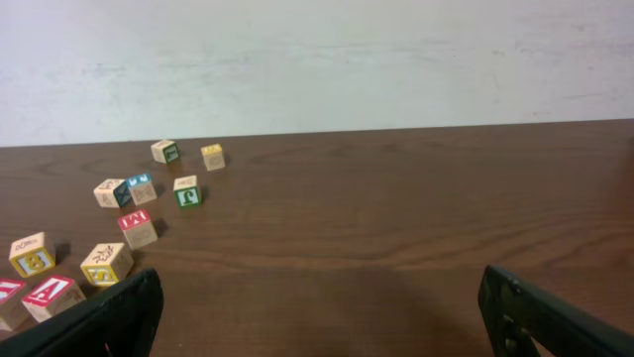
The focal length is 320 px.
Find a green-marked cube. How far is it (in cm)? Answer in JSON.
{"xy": [185, 183], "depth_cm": 42.3}
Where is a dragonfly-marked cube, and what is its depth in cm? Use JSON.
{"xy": [32, 256], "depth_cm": 33.2}
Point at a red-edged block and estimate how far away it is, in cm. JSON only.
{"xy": [135, 223], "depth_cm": 35.6}
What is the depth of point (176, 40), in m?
0.541
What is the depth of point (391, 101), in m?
0.581
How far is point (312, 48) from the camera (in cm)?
53.7
